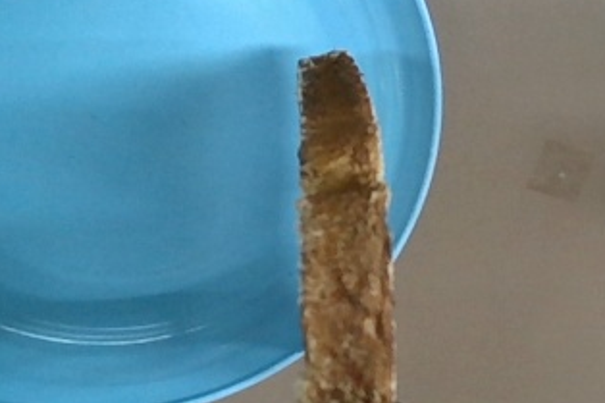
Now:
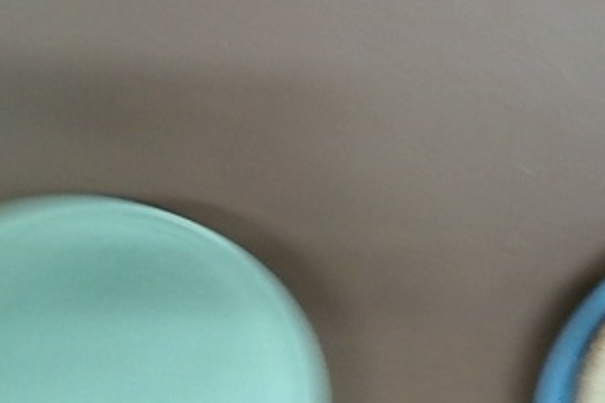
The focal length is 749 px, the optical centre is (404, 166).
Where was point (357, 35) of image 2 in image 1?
out of view
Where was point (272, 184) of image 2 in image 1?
out of view
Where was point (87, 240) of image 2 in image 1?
out of view
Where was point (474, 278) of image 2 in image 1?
out of view
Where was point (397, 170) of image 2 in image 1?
out of view
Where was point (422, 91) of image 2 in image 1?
out of view
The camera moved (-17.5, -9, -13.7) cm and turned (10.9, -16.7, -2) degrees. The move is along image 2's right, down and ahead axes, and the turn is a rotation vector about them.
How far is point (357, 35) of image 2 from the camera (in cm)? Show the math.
Same point in image 1: out of view, so can't triangulate
Estimated depth: about 34.6 cm
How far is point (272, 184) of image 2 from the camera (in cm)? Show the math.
Same point in image 1: out of view, so can't triangulate
Estimated depth: about 35.2 cm
